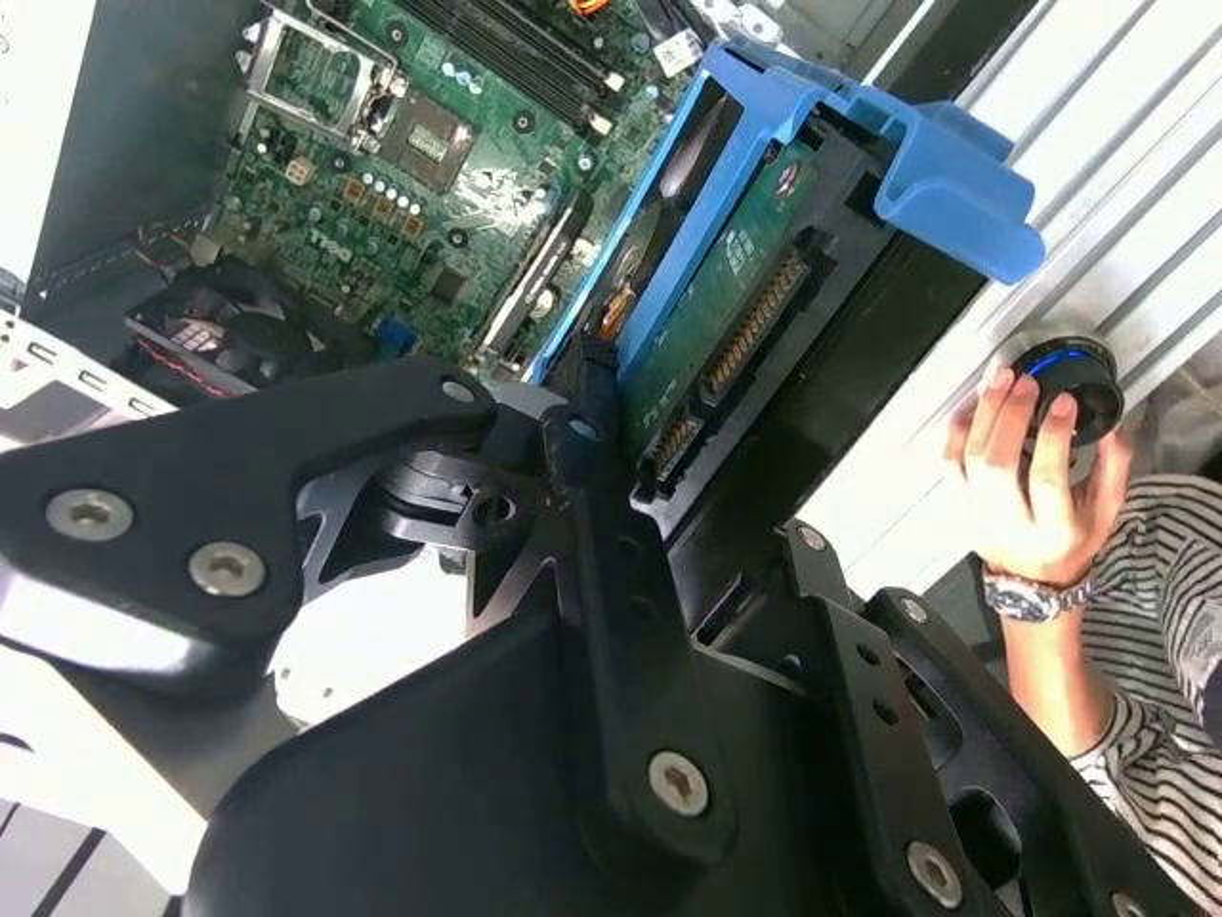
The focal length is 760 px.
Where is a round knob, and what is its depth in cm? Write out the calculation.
Pixel: (1072, 373)
Edges: (1056, 339), (1088, 447)
Apparent size = √((1088 - 1056)² + (447 - 339)²) = 113 px
Physical size ≈ 6.5 cm
Depth = focal length · physical size / apparent size = 760 · 6.5 / 113 = 43.7 cm
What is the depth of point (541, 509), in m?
0.11
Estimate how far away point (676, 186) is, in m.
0.17
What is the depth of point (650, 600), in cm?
8.4
